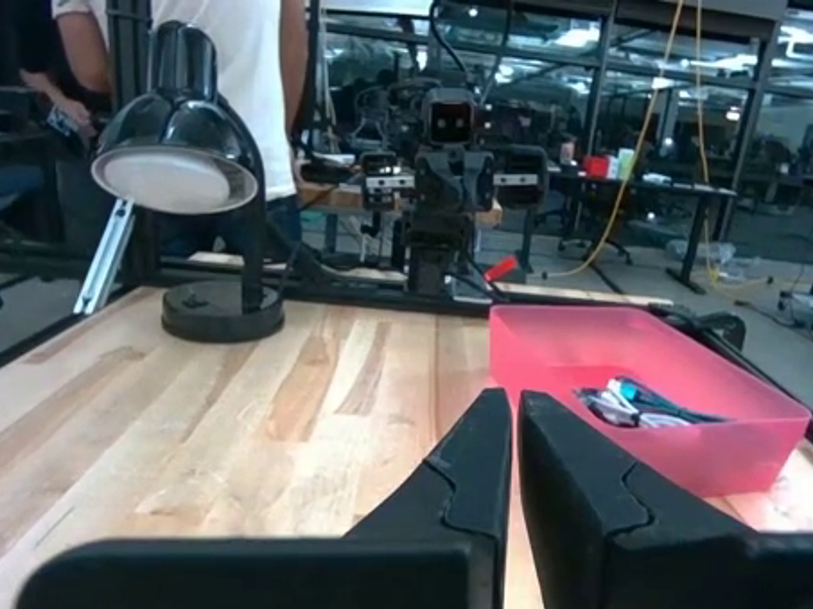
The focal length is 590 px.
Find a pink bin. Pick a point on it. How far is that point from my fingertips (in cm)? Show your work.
Where the fingertips would meet: at (527, 425), depth ≈ 10.9 cm
Pink bin: at (566, 349), depth ≈ 64.6 cm
Ahead = object depth - fingertip depth = 64.6 - 10.9 = 53.7 cm
Right of the fingertips ≈ 9.5 cm
Down from the fingertips ≈ 0.9 cm
Distance = √(ahead² + right² + down²) = √(53.7² + 9.5² + 0.9²) = 54.5 cm
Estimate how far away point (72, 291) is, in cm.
68.3
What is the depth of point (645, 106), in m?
4.322
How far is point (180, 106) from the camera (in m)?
0.476
